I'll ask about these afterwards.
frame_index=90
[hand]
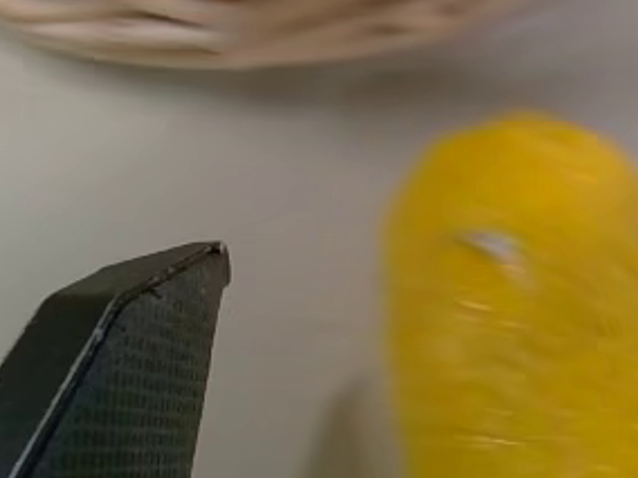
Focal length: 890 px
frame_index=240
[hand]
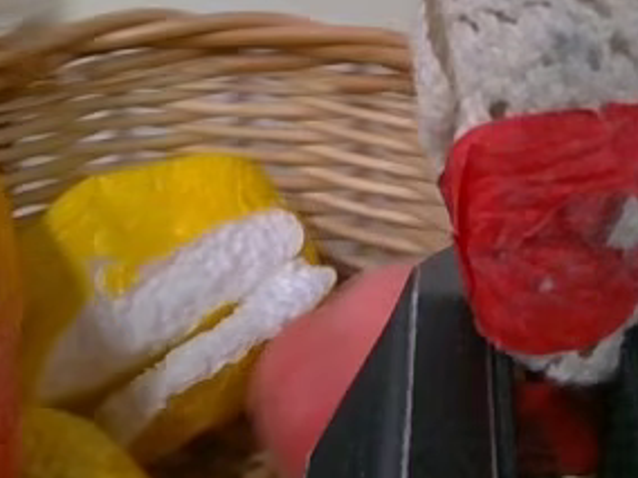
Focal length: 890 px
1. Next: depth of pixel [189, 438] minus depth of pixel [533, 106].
16.3 cm.
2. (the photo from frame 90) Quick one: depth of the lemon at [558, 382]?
10.1 cm.
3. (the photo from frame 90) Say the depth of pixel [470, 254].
10.7 cm.
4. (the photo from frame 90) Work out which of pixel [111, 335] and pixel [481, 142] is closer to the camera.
Pixel [111, 335].
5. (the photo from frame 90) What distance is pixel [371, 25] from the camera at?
13.7 cm.
